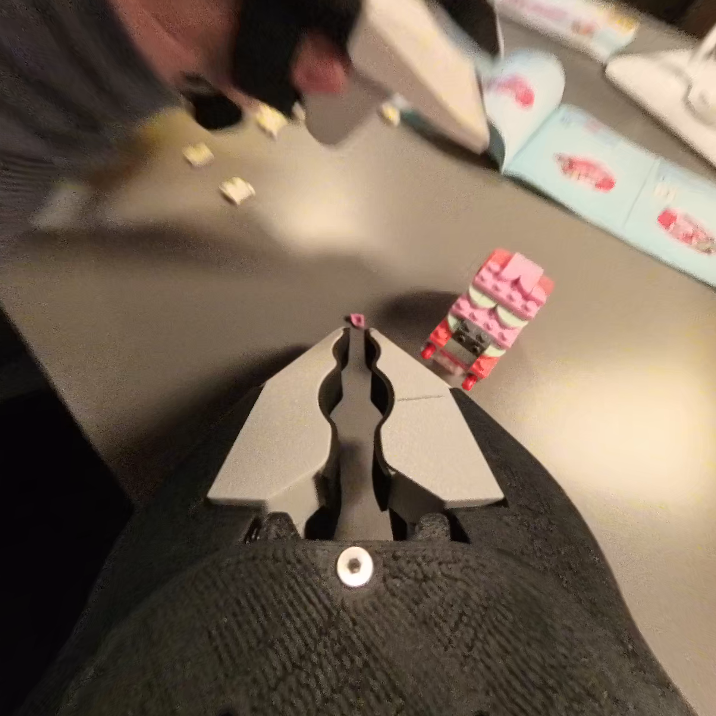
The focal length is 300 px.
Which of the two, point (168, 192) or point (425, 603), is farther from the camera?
point (168, 192)

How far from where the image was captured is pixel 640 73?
0.330 meters

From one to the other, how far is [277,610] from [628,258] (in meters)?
0.295

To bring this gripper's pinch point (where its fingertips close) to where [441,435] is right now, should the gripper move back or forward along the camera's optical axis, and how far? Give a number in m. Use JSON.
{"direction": "back", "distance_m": 0.074}

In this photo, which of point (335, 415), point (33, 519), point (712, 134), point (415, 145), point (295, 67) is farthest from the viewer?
point (712, 134)

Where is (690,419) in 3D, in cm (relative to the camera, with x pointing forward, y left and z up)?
(17.3, -19.1, -3.5)

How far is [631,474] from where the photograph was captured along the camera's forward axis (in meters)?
0.157

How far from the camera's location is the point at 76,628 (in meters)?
0.175

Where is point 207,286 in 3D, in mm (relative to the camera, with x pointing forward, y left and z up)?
(177, 89, 42)

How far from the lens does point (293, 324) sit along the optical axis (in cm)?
17.2

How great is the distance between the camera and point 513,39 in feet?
1.118

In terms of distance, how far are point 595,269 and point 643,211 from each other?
0.285ft

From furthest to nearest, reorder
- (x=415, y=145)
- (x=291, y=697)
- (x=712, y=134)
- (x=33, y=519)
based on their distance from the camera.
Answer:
(x=712, y=134) > (x=415, y=145) > (x=33, y=519) > (x=291, y=697)

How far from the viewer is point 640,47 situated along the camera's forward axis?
0.367 meters

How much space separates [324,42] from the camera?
10.4cm

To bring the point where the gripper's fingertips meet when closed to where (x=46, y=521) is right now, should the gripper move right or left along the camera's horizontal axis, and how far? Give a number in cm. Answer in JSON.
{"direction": "left", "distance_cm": 20.2}

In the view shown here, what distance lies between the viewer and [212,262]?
0.604ft

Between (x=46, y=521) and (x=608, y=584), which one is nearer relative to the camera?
(x=608, y=584)

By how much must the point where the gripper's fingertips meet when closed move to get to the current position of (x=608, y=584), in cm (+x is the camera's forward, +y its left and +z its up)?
(-10.2, -4.3, -5.2)

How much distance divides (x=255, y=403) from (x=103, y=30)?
0.153 m

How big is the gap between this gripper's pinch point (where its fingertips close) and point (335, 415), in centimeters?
4.5

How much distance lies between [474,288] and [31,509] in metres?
0.303

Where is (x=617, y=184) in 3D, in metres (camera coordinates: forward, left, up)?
(0.252, -0.217, 0.146)

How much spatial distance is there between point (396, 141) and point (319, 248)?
0.132m

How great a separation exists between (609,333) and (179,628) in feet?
0.800

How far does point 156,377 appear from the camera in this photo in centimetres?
15.3

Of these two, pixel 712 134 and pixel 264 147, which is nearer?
pixel 264 147
